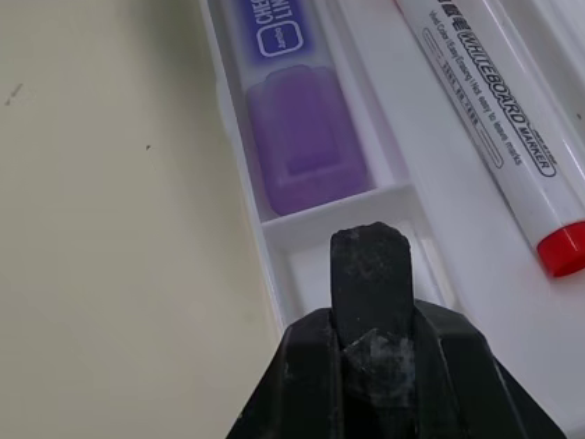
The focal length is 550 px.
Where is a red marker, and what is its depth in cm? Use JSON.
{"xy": [553, 219], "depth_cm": 12.4}
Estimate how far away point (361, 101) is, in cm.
15.5
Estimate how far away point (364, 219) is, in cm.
13.9
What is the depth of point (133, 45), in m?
0.177
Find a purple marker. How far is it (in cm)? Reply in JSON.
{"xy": [312, 160], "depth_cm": 13.9}
